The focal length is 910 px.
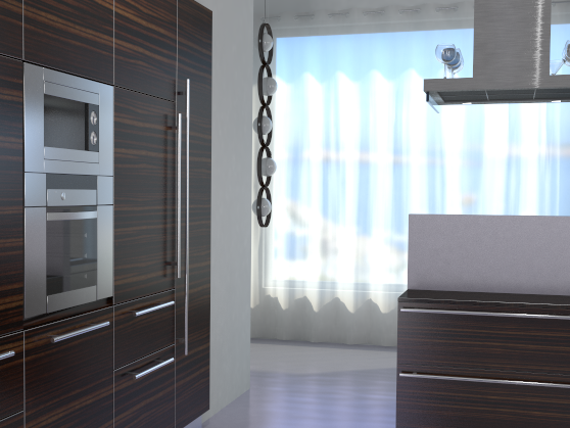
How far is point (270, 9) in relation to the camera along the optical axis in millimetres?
8728

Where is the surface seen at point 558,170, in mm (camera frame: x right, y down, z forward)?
(2370, -379, 8114)

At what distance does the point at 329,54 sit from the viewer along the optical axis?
27.9 ft

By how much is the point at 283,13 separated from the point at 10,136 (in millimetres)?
5691

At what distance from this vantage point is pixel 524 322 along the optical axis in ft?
15.9

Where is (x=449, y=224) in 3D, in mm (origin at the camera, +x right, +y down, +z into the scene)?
(959, 61, 5384)

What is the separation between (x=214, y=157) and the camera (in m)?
5.67

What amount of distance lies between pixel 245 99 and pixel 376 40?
2.52 metres

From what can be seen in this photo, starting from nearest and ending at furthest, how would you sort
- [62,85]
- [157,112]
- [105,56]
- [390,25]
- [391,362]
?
[62,85]
[105,56]
[157,112]
[391,362]
[390,25]

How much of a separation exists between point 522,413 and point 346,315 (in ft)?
12.2

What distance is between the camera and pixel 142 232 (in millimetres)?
4409

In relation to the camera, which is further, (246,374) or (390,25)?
(390,25)

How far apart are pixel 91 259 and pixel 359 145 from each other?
4885mm

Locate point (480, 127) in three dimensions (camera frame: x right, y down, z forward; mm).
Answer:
(1730, -769, 8238)

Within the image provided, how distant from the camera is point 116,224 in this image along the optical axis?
4.12m

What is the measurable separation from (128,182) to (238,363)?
2.38 meters

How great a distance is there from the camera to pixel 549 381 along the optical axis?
4.81m

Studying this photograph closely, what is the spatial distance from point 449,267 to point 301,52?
149 inches

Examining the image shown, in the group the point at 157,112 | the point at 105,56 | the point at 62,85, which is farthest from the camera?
the point at 157,112

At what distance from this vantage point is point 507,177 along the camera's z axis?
815 cm

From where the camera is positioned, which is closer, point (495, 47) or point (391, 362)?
point (495, 47)

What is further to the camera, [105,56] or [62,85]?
[105,56]

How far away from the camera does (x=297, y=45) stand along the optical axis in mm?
8597
